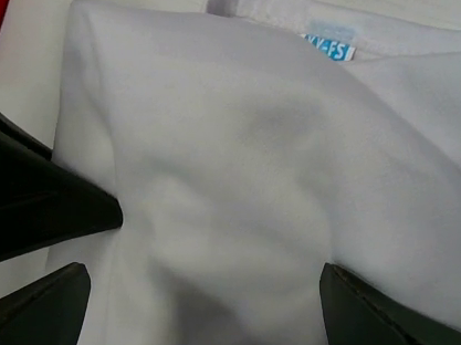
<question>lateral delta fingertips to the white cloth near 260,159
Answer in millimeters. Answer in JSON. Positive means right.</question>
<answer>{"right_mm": 20}</answer>
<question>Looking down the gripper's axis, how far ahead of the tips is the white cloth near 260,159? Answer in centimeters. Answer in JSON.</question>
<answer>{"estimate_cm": 3.7}</answer>
